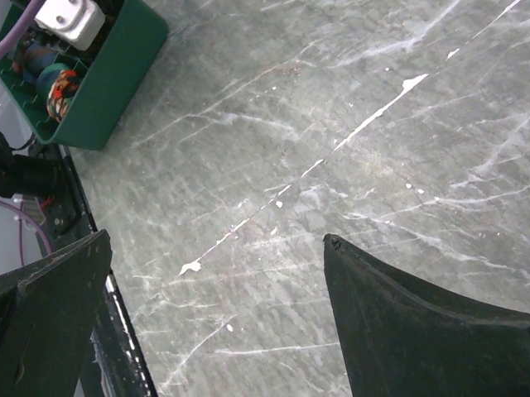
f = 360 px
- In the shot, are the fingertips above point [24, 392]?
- Yes
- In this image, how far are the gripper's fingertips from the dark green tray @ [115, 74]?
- Approximately 0.400 m
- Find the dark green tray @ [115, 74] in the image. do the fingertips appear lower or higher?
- Lower
